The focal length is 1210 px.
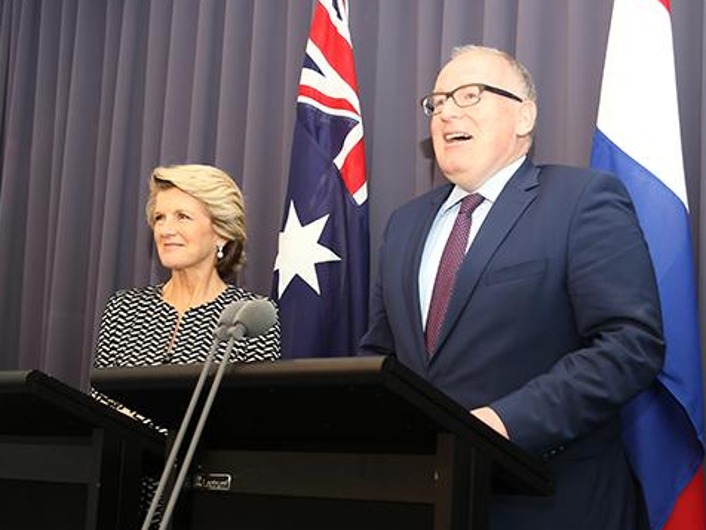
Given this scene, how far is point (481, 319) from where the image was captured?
2361mm

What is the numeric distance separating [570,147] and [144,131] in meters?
1.81

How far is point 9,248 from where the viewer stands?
4898 millimetres

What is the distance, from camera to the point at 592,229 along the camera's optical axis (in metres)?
2.37

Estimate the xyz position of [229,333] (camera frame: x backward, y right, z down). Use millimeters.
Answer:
(-1672, -170, 93)

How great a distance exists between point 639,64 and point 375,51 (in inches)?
42.4

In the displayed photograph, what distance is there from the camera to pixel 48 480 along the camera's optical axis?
2278 millimetres

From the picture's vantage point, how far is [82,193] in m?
4.71

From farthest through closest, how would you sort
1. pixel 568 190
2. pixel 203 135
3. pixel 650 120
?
pixel 203 135 → pixel 650 120 → pixel 568 190

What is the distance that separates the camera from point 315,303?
3445 millimetres

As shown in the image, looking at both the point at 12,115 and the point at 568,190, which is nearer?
the point at 568,190

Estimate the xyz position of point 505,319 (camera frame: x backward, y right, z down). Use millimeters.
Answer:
(-2350, 295, 106)

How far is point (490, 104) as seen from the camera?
2700mm

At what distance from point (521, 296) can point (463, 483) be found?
32.4 inches

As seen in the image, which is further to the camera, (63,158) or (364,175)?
(63,158)

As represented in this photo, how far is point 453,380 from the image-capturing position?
2.35 metres

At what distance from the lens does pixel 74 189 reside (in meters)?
4.69

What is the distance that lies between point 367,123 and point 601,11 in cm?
83

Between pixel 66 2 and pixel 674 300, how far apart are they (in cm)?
306

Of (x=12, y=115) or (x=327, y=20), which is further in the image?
(x=12, y=115)

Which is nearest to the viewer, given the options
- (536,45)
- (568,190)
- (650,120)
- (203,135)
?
(568,190)

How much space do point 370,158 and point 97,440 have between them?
5.76ft

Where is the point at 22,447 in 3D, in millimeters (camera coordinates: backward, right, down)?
(-2343, -629, 347)
